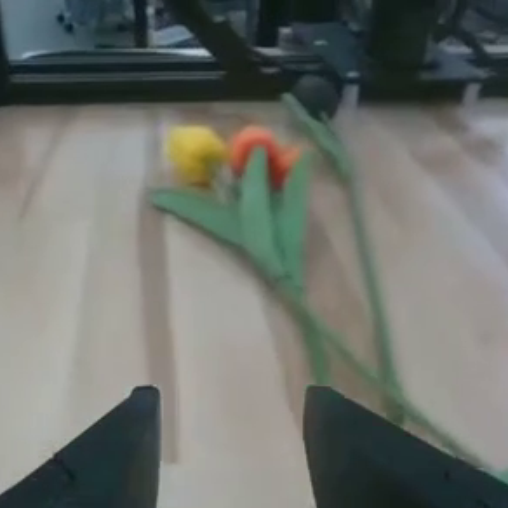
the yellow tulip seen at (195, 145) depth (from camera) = 0.35 m.
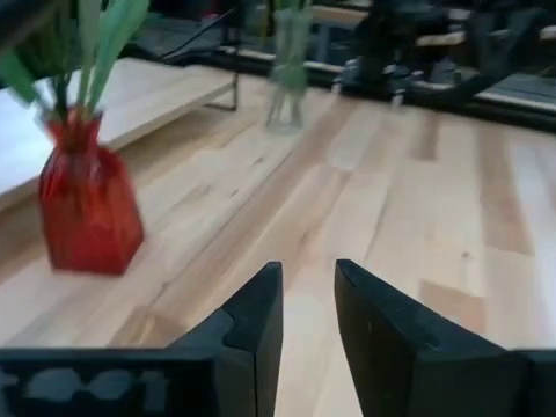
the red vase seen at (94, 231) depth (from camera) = 0.25 m.
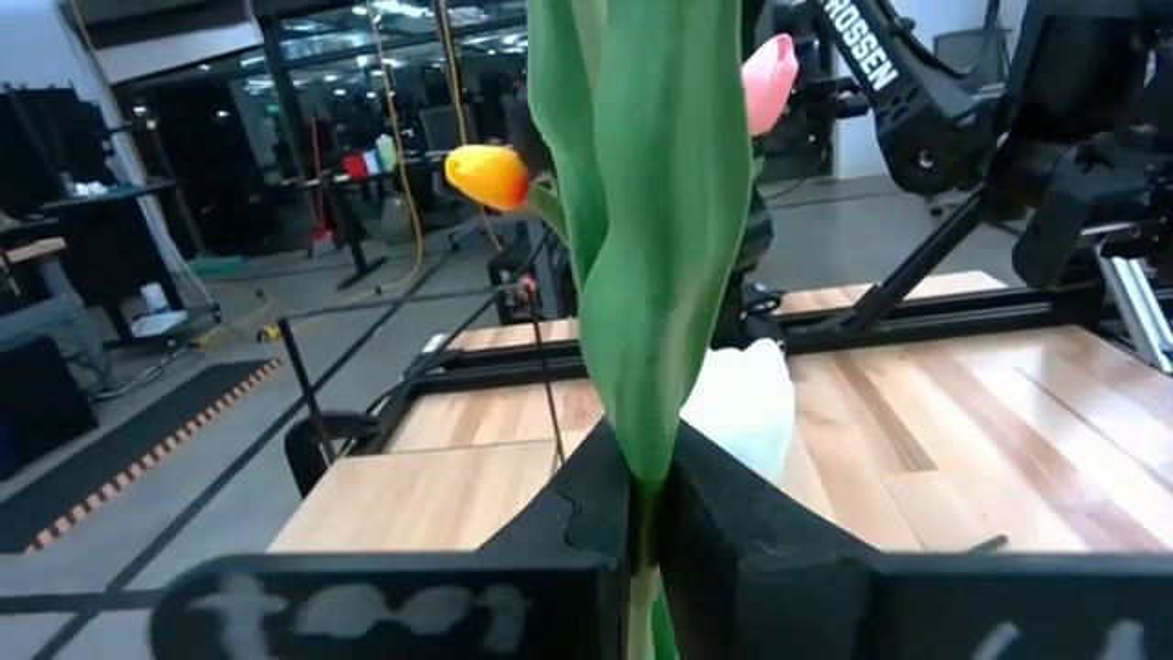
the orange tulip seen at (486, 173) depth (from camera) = 0.30 m.
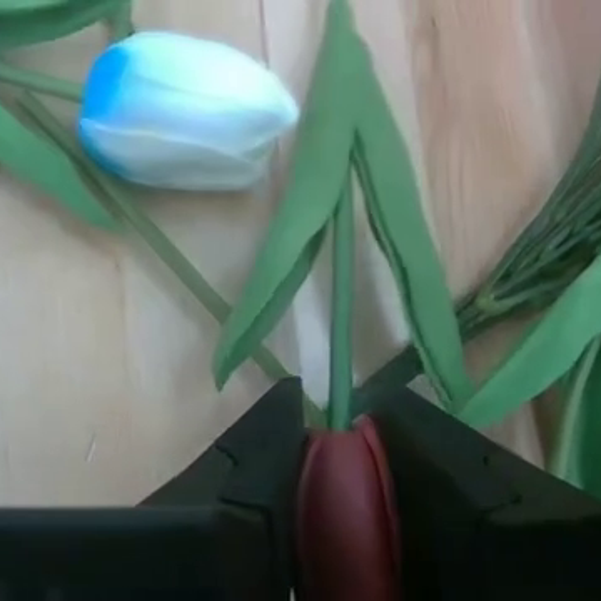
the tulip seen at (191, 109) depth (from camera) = 0.12 m.
